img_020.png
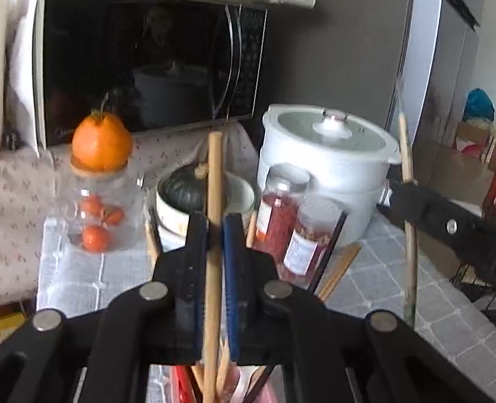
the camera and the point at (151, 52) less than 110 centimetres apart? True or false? true
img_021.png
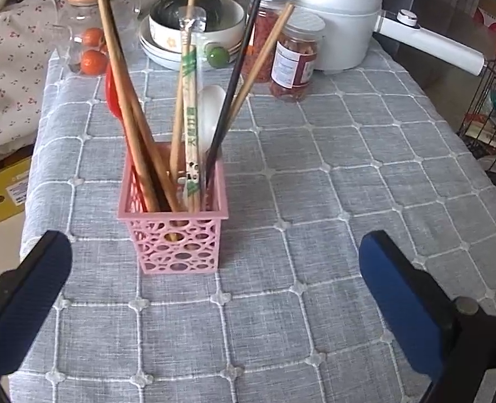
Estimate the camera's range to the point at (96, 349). 24.9 centimetres
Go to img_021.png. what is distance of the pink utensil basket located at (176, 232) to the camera 25.3 centimetres
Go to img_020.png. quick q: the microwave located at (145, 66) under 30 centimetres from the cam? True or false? false
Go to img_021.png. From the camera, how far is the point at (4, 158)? 55.8 centimetres
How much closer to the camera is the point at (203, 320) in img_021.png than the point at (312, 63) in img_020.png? 49.8 centimetres
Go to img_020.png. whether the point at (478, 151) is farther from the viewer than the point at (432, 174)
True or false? true
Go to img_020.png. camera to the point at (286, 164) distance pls 47.7 centimetres
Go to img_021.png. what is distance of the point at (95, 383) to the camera 23.1 centimetres
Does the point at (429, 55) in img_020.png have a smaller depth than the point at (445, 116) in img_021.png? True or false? true
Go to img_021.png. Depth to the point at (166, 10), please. 42.7 centimetres
